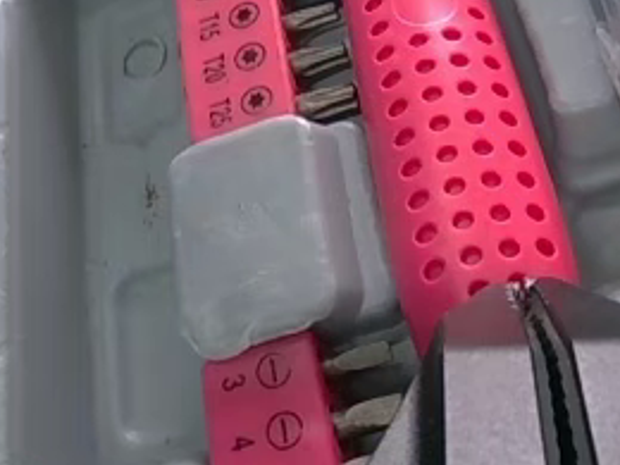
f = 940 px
> How far from the camera would you say the spot at pixel (53, 32) is? I need it in centimeters. Leave out the unit.
16.4
> Camera distance of the spot at pixel (87, 3)? I need it in centimeters. Leave out the unit.
16.9
> Could you estimate how far the spot at pixel (218, 430) is from the camera? I need it in centimeters. Leave out the unit.
11.9
> Between the spot at pixel (556, 423) and the spot at pixel (137, 22), which is nearer the lens?
spot at pixel (556, 423)
